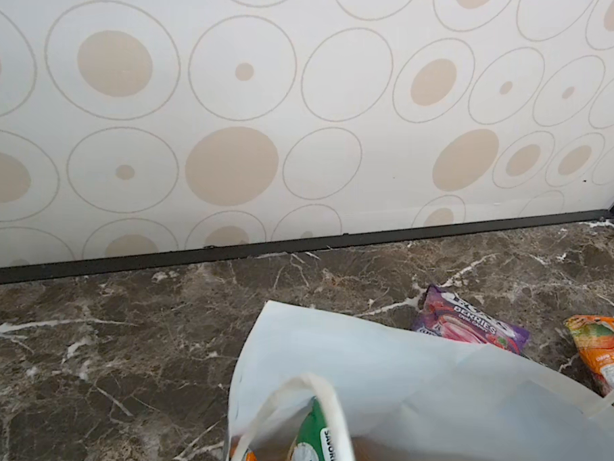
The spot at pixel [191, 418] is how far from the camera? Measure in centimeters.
42.9
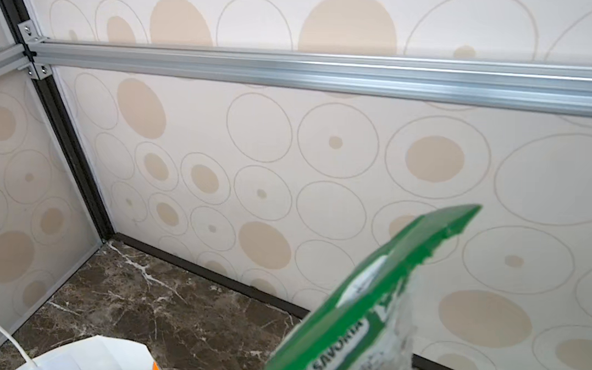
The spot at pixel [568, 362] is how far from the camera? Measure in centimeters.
56.4
